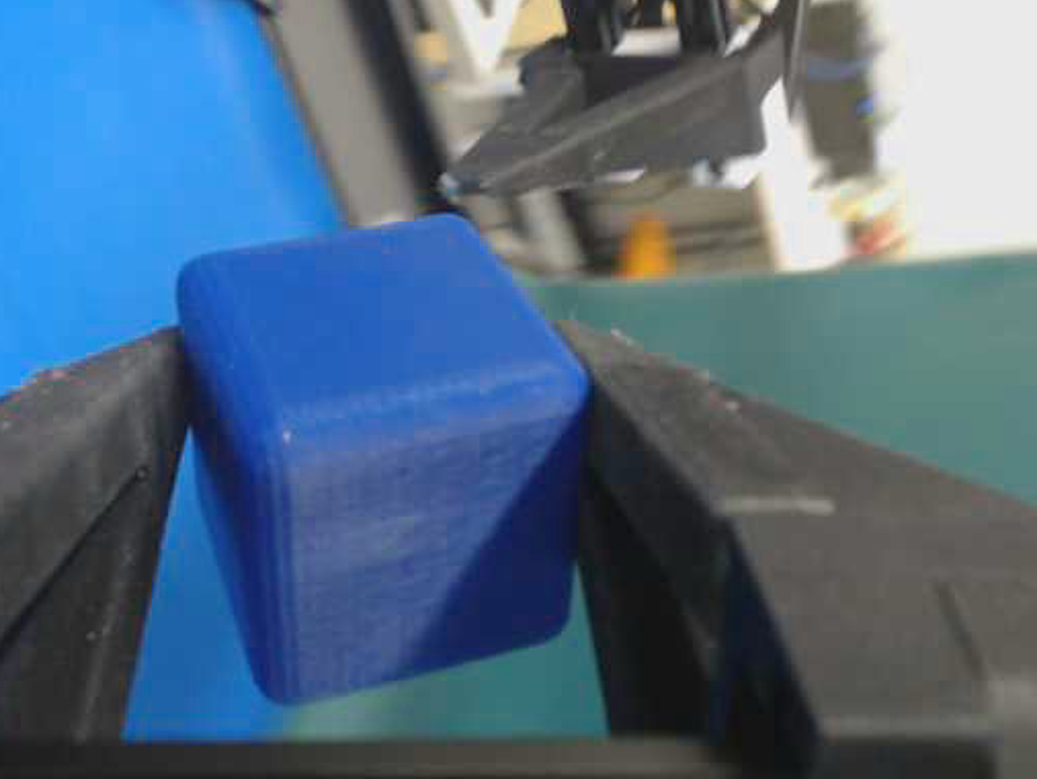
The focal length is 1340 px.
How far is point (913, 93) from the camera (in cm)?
233.4
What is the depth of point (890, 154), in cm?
240.6
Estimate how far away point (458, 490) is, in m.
0.141
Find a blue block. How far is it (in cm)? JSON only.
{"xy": [392, 400], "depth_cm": 13.7}
